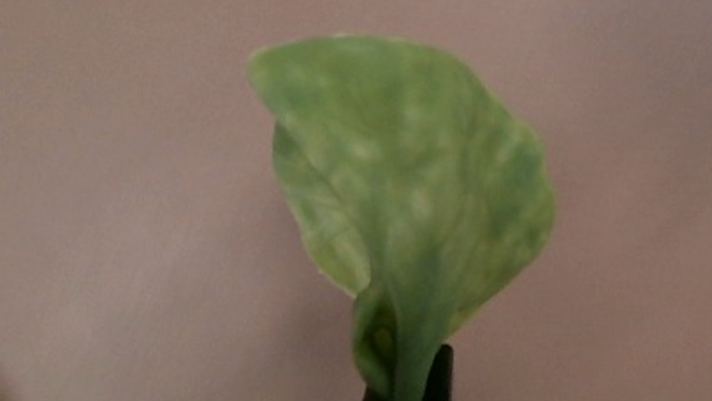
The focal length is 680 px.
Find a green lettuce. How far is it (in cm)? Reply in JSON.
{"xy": [417, 189], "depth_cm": 19.1}
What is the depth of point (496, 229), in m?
0.200
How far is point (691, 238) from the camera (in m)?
0.290
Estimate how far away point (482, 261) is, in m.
0.196
